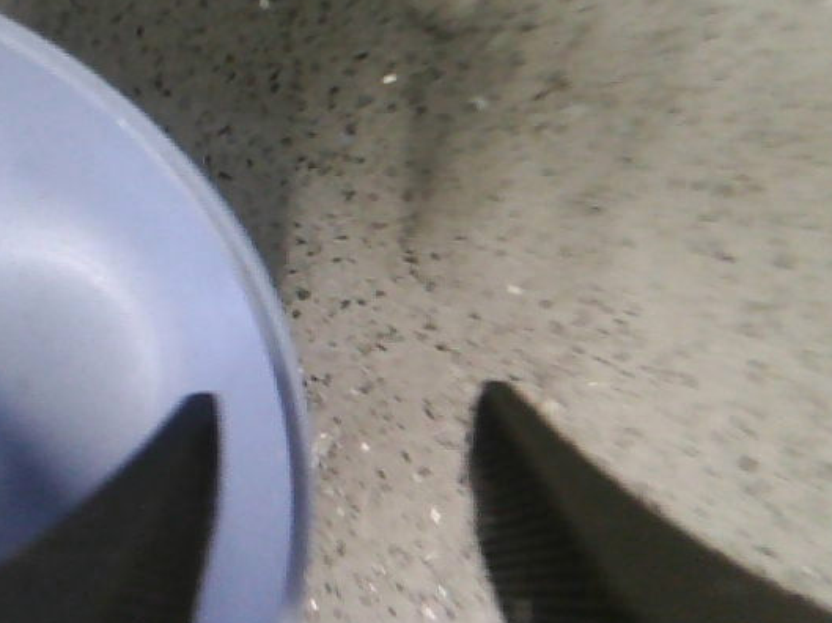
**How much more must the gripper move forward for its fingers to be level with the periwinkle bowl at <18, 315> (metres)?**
0.057 meters.

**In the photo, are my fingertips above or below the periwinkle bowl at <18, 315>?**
Below.

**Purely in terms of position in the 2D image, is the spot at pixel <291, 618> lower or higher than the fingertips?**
Lower.

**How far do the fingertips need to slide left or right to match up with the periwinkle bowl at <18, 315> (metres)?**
Left: 0.074 meters.

